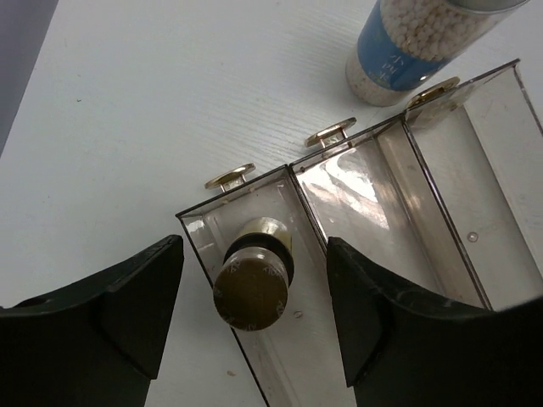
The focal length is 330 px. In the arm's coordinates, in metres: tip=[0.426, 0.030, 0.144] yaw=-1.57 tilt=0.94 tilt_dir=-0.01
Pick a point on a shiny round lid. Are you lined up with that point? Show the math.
Shiny round lid: pixel (251, 283)
Going straight down, the gripper lands at: (253, 244)
Gap right in the image: about 0.001 m
Gap up in the image: about -0.013 m
Image right, in the arm's axes = (cos(yaw), sin(yaw)) = (cos(-1.57), sin(-1.57)) = (0.001, -1.000)
Image up, in the arm's axes = (-sin(yaw), cos(yaw)) = (1.000, 0.001)
Move = gap right * image right + gap up * image up = 0.001 * (0.001, -1.000) + (-0.013) * (1.000, 0.001) = (-0.013, -0.001) m
Target = tip + move = (0.426, 0.030) + (-0.013, -0.001) = (0.413, 0.029) m
Distance to move = sqrt((-0.013)^2 + (-0.001)^2) = 0.013 m
Lined up (within 0.02 m)? 0.013 < 0.02, so yes
